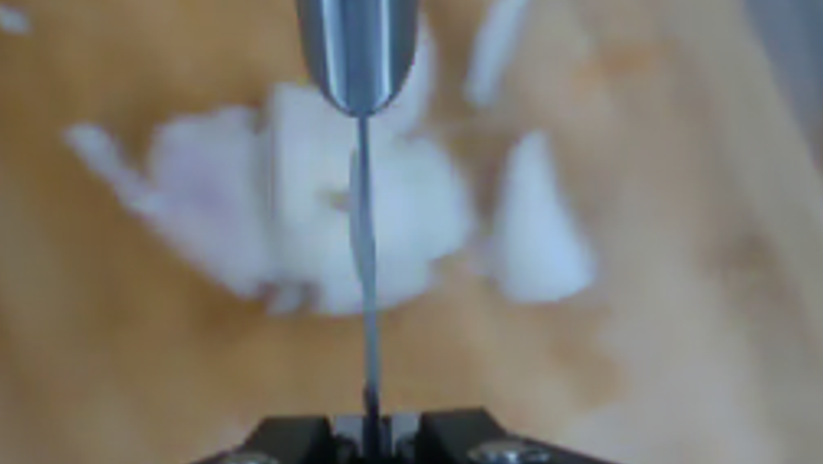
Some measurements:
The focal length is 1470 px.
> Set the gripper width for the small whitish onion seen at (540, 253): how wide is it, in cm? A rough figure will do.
About 2 cm.
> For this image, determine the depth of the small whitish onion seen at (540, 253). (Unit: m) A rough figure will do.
The camera is 0.36 m from the small whitish onion seen at (540, 253).
